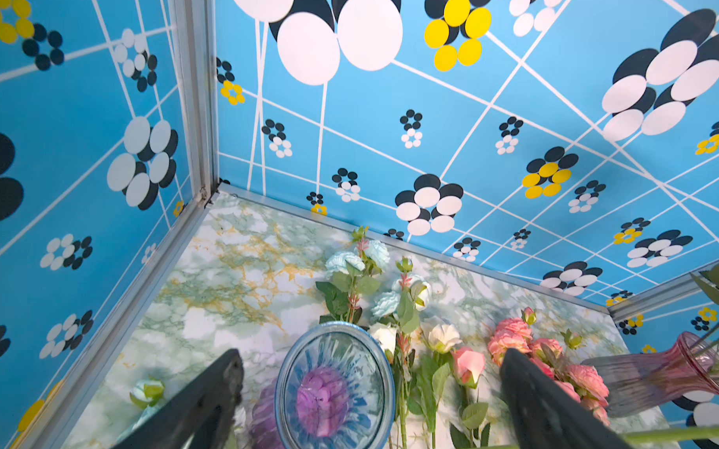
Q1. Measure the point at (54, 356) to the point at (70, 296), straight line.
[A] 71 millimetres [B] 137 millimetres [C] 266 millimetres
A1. [A]

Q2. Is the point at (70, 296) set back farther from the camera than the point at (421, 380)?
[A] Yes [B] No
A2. [B]

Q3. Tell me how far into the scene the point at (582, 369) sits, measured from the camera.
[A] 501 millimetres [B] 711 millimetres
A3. [A]

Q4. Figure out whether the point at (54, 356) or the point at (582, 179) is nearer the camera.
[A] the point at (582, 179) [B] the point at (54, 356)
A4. [B]

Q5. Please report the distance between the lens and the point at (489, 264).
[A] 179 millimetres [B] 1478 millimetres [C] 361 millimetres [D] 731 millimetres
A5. [D]

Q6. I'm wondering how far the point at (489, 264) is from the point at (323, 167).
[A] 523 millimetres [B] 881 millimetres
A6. [A]

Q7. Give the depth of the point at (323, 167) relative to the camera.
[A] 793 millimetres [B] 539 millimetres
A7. [B]

